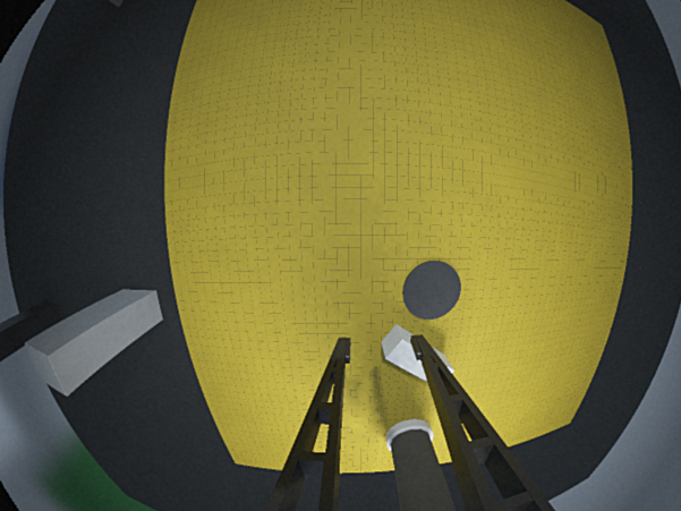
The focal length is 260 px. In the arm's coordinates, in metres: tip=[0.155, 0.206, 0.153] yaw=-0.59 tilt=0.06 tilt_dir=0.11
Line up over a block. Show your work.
Block: at (403, 351)
Going straight down, the gripper lands at: (360, 258)
Offset right in the picture ≈ 0.053 m
Offset up in the picture ≈ -0.116 m
Picture right, in the arm's axes = (cos(yaw), sin(yaw)) = (cos(-0.59), sin(-0.59)) = (0.831, -0.556)
Picture up, in the arm's axes = (-sin(yaw), cos(yaw)) = (0.556, 0.831)
Move = offset right × picture right + offset up × picture up = 0.053 × (0.831, -0.556) + (-0.116) × (0.556, 0.831) = (-0.020, -0.126) m
Goal = tip + move = (0.155, 0.206) + (-0.020, -0.126) = (0.135, 0.080) m
Distance to move = √((-0.020)² + (-0.126)²) = 0.128 m
Lined up already (within 0.02 m)? 0.128 ≥ 0.02, so no
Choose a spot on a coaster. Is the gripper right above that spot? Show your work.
Coaster: at (432, 289)
Going straight down, the gripper lands at: (360, 258)
Offset right in the picture ≈ 0.100 m
Offset up in the picture ≈ -0.045 m
Picture right, in the arm's axes = (cos(yaw), sin(yaw)) = (cos(-0.59), sin(-0.59)) = (0.831, -0.556)
Picture up, in the arm's axes = (-sin(yaw), cos(yaw)) = (0.556, 0.831)
Move = offset right × picture right + offset up × picture up = 0.100 × (0.831, -0.556) + (-0.045) × (0.556, 0.831) = (0.058, -0.093) m
Goal = tip + move = (0.155, 0.206) + (0.058, -0.093) = (0.213, 0.113) m
Distance to move = √(0.058² + (-0.093)²) = 0.110 m
Lined up (within 0.02 m)? 0.110 ≥ 0.02, so no
